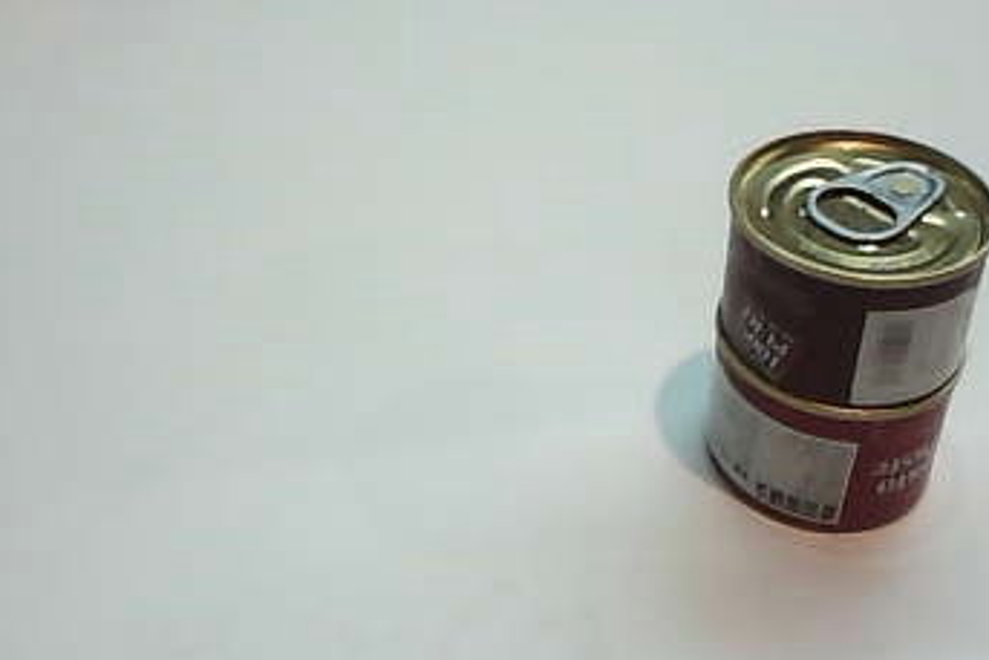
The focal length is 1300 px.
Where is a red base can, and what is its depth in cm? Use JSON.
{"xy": [817, 465], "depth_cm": 28.2}
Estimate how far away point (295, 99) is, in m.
0.448
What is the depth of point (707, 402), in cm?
32.8
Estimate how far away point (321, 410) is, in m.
0.325
